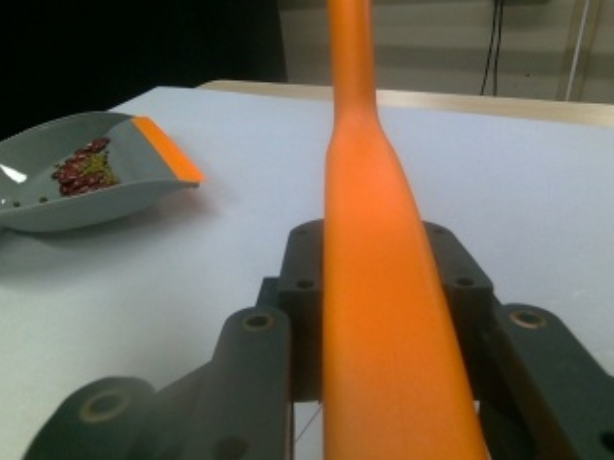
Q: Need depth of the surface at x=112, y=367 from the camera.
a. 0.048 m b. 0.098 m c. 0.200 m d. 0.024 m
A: c
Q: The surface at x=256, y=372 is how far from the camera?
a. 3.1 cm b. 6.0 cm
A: b
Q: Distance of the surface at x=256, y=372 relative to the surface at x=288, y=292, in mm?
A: 22 mm.
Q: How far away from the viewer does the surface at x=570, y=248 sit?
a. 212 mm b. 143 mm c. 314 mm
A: a
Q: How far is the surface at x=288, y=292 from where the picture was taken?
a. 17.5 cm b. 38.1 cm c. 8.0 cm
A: c
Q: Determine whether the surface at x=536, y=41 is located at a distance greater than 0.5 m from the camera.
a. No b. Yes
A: b
